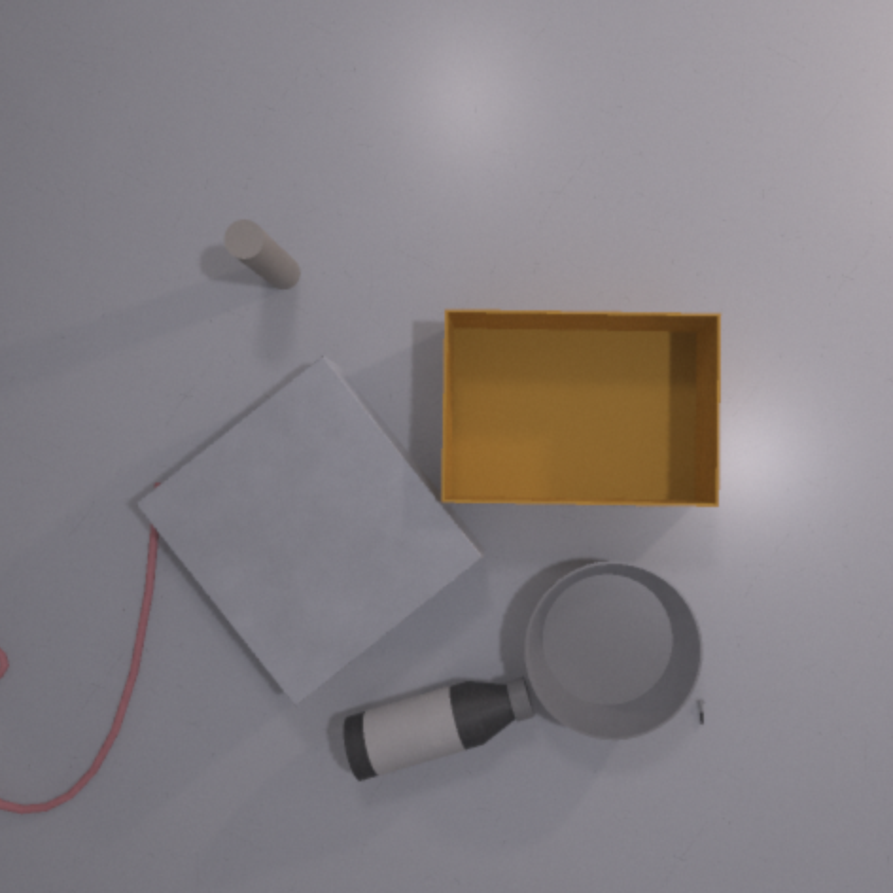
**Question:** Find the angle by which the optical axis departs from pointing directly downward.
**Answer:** about 5°

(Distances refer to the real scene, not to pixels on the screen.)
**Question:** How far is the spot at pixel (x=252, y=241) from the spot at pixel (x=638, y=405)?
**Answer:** about 30.1cm

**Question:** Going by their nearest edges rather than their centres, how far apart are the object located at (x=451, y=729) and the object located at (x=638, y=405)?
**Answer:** about 13.0cm

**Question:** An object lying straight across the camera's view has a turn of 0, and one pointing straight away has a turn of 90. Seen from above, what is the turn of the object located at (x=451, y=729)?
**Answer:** about 16°

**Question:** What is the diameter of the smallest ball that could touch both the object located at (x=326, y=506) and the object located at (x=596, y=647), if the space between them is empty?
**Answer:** about 5.2cm

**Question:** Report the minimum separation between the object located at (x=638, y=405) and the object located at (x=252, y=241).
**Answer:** about 12.4cm

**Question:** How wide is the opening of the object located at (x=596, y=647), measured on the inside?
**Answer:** about 12.4cm

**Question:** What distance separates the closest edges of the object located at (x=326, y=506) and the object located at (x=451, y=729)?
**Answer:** about 3.2cm

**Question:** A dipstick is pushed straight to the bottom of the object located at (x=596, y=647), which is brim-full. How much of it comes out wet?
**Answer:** about 3.6cm

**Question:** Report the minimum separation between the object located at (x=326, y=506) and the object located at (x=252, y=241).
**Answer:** about 7.2cm

